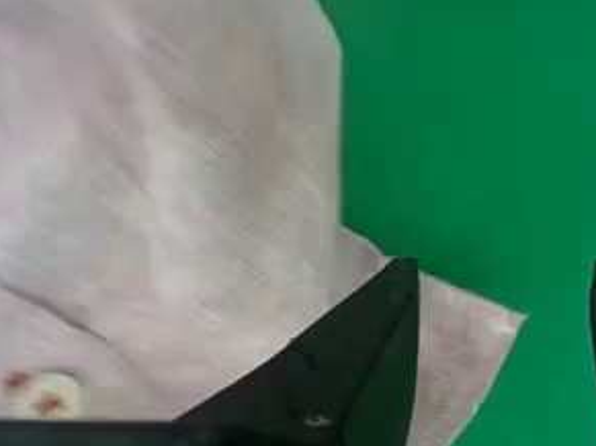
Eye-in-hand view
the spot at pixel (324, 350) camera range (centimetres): 7.3
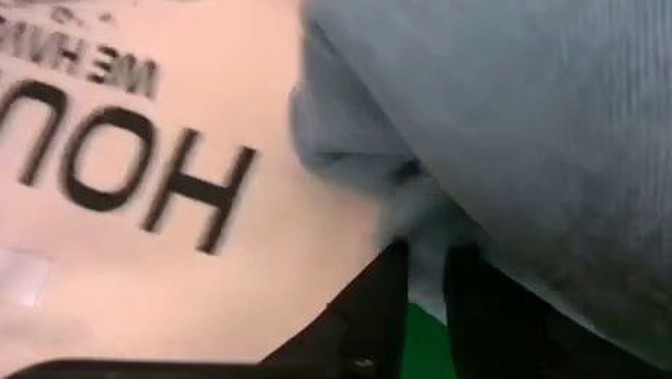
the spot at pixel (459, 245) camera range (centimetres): 9.8
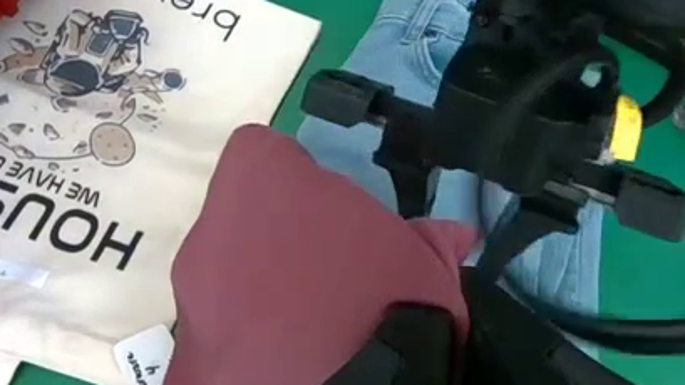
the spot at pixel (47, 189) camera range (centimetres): 39.3
